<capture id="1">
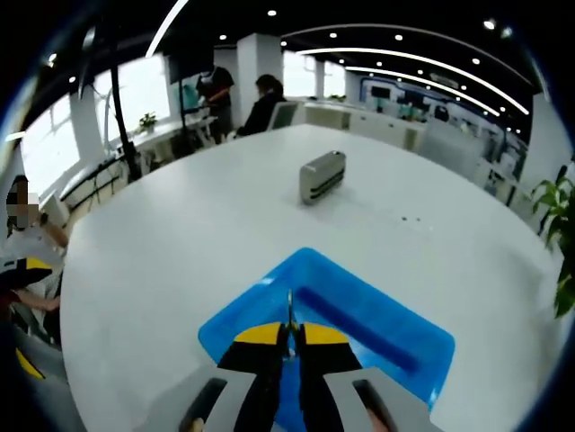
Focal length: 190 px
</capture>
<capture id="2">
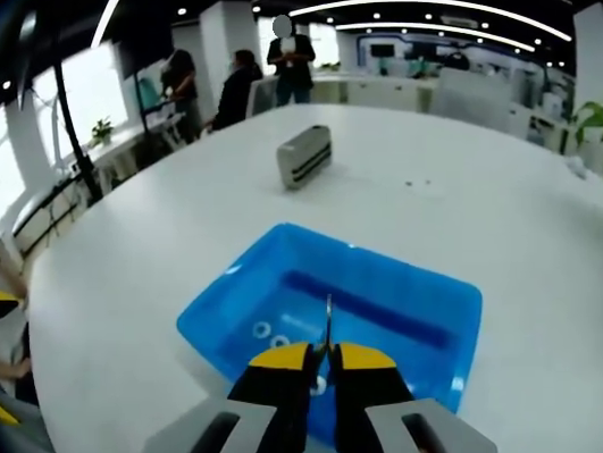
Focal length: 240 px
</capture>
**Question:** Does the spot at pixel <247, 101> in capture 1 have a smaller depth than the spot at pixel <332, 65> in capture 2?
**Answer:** yep

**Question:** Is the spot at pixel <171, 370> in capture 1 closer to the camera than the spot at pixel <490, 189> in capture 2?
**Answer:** yep

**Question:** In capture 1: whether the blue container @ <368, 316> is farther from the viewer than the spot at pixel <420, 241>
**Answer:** nope

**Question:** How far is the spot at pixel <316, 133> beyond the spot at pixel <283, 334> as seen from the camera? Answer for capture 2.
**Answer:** 17.7 centimetres

